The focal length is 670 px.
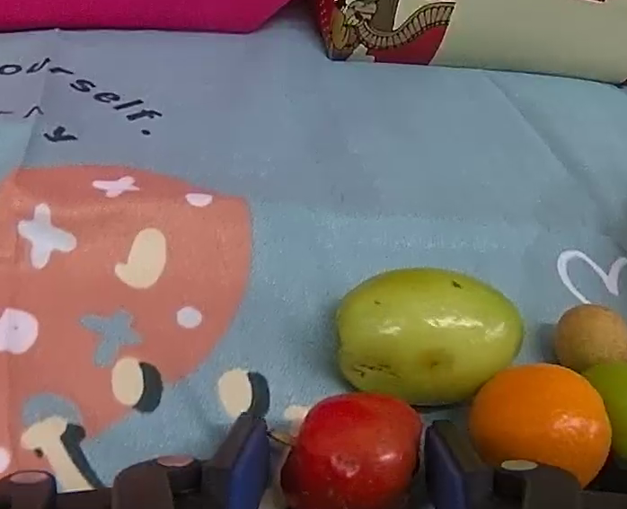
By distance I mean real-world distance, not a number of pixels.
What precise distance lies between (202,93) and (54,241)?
11.7 centimetres

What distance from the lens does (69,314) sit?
173 mm

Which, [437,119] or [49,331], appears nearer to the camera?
[49,331]

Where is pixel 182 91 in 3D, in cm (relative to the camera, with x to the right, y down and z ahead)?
(-5.6, -7.0, 27.8)

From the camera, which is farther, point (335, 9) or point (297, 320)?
point (335, 9)

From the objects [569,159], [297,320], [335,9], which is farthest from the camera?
[335,9]

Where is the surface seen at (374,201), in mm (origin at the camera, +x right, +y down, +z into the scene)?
(22, -19, 242)

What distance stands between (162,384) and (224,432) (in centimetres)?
2.0

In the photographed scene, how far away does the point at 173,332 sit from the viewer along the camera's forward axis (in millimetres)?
177

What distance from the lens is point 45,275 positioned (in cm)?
18.1

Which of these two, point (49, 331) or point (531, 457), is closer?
point (531, 457)

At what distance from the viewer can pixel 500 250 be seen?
9.24 inches

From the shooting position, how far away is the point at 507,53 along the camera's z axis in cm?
35.1

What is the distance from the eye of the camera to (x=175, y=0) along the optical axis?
1.023 feet

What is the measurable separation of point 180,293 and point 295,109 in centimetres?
12.7

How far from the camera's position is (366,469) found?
0.128m

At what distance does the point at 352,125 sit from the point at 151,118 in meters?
0.086

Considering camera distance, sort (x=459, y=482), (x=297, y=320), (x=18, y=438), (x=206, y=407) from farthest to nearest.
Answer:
(x=297, y=320) > (x=206, y=407) > (x=18, y=438) > (x=459, y=482)

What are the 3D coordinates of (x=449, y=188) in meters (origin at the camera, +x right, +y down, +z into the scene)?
(0.054, -0.027, 0.261)

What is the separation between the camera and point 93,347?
167mm

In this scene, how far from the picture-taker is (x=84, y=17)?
0.988 ft

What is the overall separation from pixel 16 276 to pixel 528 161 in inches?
8.73

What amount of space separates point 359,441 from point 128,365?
2.64 inches
